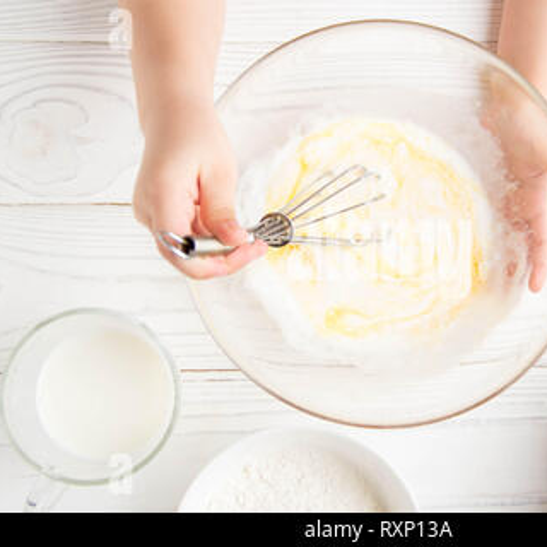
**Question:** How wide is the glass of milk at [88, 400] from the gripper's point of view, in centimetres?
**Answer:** Roughly 9.2 cm.

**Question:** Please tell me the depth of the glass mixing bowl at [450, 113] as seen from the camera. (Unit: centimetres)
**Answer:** Roughly 51.3 cm.

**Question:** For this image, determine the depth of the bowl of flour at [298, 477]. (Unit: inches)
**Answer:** Roughly 21.0 in.

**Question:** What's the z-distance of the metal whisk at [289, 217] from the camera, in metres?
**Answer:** Roughly 0.505 m.

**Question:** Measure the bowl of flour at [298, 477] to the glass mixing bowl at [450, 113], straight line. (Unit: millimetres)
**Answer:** Roughly 210 mm.

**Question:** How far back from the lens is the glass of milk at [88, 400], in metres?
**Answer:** Roughly 0.527 m.

